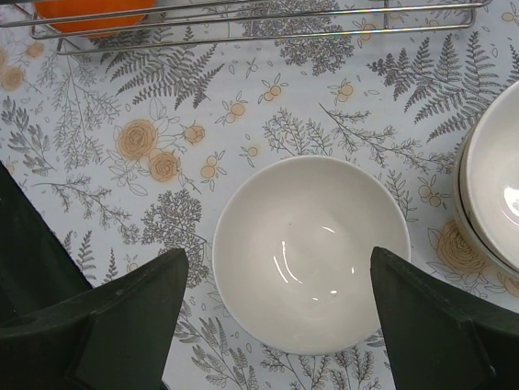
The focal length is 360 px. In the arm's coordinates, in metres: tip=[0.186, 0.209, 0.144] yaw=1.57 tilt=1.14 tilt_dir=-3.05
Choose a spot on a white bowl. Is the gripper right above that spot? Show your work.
White bowl: at (300, 229)
Going straight down, the gripper lands at: (314, 279)
Error right in the image ~ -0.009 m
Error up in the image ~ 0.038 m
Image right, in the arm's axes = (cos(yaw), sin(yaw)) = (cos(1.57), sin(1.57)) = (0.001, 1.000)
Image up, in the arm's axes = (-sin(yaw), cos(yaw)) = (-1.000, 0.001)
Move = error right * image right + error up * image up = -0.009 * (0.001, 1.000) + 0.038 * (-1.000, 0.001) = (-0.038, -0.009) m
Target = tip + move = (0.186, 0.209) + (-0.038, -0.009) = (0.148, 0.200) m
Distance to move = sqrt((-0.038)**2 + (-0.009)**2) = 0.039 m
Lined up (within 0.02 m)? 0.039 >= 0.02, so no
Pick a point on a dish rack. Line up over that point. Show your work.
Dish rack: at (279, 13)
Going straight down, the gripper lands at: (314, 279)
Error right in the image ~ -0.025 m
Error up in the image ~ 0.240 m
Image right, in the arm's axes = (cos(yaw), sin(yaw)) = (cos(1.57), sin(1.57)) = (0.001, 1.000)
Image up, in the arm's axes = (-sin(yaw), cos(yaw)) = (-1.000, 0.001)
Move = error right * image right + error up * image up = -0.025 * (0.001, 1.000) + 0.240 * (-1.000, 0.001) = (-0.240, -0.025) m
Target = tip + move = (0.186, 0.209) + (-0.240, -0.025) = (-0.054, 0.184) m
Distance to move = sqrt((-0.240)**2 + (-0.025)**2) = 0.241 m
Lined up to begin with (within 0.02 m)? 0.241 >= 0.02, so no
